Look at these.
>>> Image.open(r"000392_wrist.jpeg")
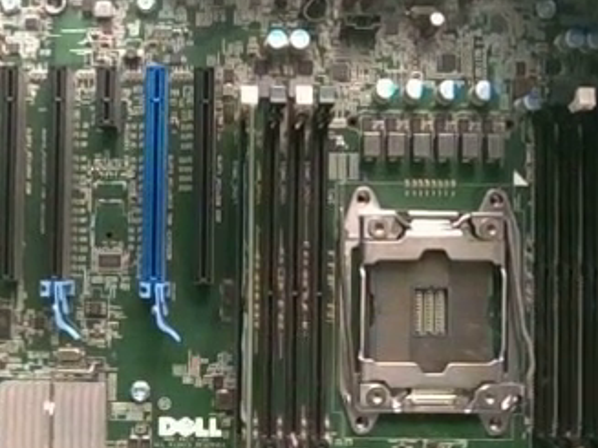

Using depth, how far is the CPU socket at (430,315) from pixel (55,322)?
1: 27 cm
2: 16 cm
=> 2
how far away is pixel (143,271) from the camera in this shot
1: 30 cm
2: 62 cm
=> 1
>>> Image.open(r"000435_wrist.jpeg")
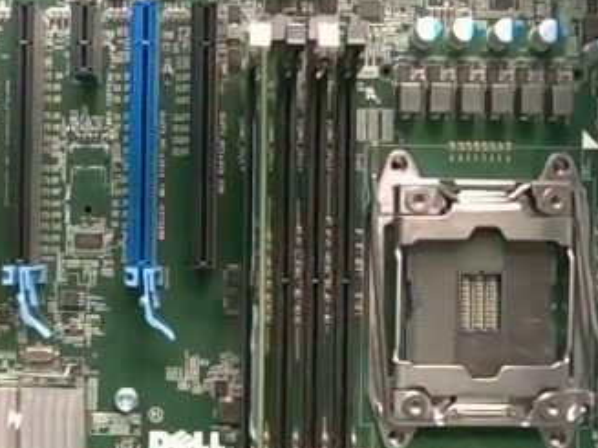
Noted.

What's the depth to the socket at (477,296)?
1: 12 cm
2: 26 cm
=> 2
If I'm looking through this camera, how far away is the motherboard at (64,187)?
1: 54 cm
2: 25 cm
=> 2
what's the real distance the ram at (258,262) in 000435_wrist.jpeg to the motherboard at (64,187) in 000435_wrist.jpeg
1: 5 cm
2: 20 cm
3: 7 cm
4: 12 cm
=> 3
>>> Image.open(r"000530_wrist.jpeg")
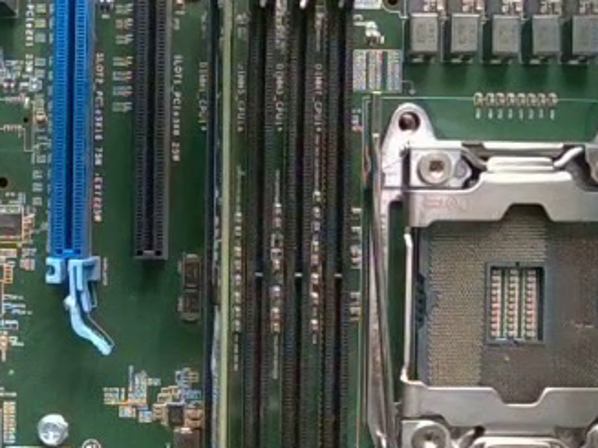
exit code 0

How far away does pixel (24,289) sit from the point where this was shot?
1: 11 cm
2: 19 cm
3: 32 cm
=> 2
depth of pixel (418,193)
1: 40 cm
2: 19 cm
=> 2
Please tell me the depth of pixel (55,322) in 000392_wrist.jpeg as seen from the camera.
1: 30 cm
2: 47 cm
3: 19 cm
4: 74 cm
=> 1
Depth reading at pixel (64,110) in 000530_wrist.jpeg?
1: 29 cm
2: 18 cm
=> 2
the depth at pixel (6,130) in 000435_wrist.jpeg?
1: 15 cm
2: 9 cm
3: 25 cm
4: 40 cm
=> 3
